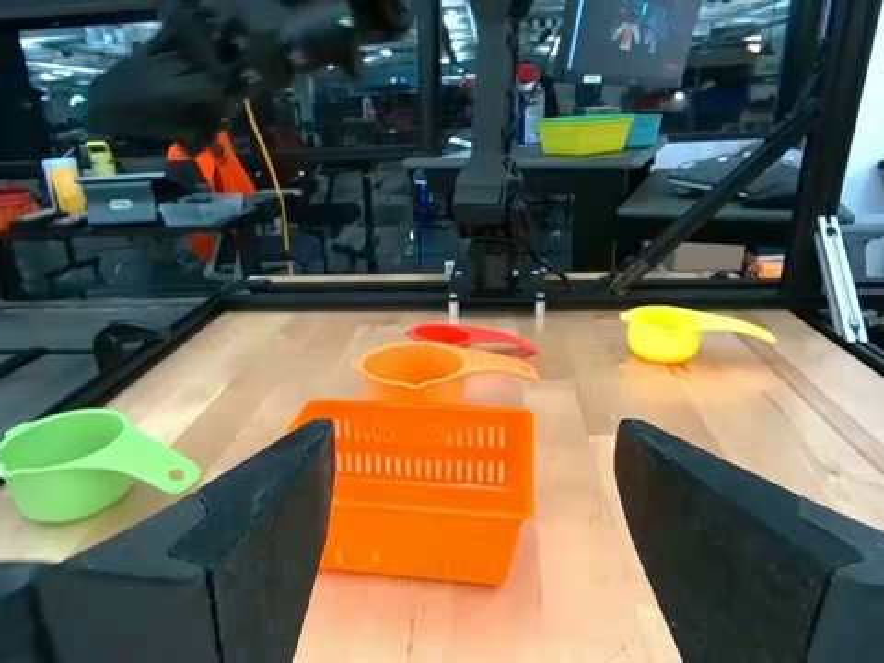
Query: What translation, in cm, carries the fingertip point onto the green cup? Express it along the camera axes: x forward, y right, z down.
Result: (26.8, -23.2, 7.9)
